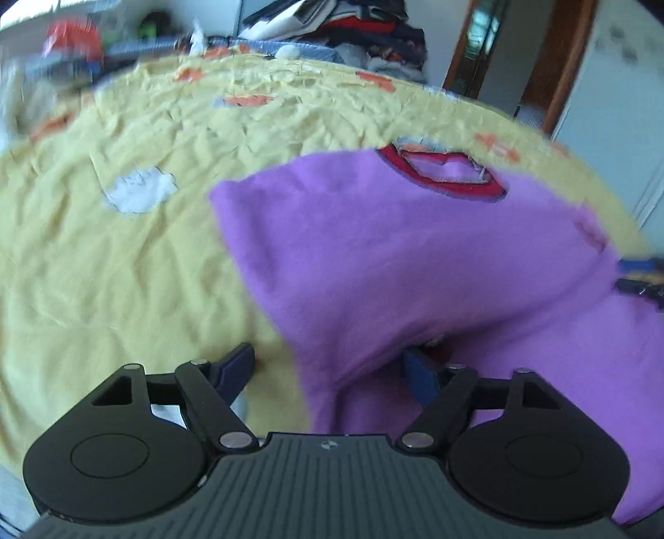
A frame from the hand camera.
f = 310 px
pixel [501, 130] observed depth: 54.4 cm
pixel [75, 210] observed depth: 19.3 cm
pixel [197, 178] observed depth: 24.1 cm
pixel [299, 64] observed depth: 60.2 cm
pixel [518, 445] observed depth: 5.2 cm
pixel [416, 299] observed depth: 18.8 cm
